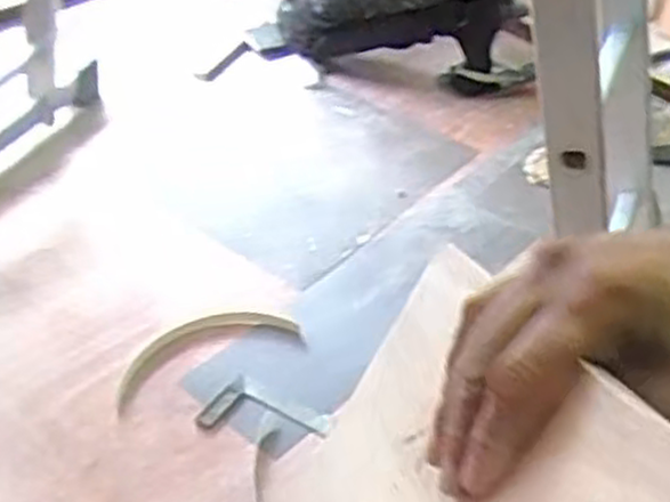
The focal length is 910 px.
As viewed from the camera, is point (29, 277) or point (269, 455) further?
point (29, 277)

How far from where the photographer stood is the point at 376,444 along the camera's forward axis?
48.4cm

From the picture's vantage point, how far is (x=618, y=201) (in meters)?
1.340

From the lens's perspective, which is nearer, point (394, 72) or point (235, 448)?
point (235, 448)

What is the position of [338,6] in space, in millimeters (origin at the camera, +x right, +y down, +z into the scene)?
(8, -519, 1927)

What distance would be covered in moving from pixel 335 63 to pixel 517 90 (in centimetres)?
42.2

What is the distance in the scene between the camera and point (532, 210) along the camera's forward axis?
166.7 centimetres

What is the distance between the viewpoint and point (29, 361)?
4.467ft

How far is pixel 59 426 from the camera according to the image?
50.34 inches

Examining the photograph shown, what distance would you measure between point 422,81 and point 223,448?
1074mm

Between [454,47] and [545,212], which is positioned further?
[454,47]

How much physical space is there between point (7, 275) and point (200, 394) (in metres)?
0.410

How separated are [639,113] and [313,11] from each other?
0.917 meters

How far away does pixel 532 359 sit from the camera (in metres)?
0.335

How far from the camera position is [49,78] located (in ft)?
5.768

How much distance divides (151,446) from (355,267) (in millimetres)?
444

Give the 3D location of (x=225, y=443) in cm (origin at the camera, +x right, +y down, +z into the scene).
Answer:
(-15.0, 26.4, 125.5)

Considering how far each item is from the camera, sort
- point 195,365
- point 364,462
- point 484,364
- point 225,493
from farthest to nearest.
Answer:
point 195,365, point 225,493, point 364,462, point 484,364

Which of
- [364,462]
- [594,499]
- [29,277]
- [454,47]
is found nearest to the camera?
[594,499]

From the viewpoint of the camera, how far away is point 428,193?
1699mm

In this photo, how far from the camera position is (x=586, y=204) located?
1.018 metres

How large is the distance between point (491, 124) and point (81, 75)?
82.8 centimetres

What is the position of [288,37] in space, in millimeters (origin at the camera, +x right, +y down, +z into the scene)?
(-107, -489, 2083)
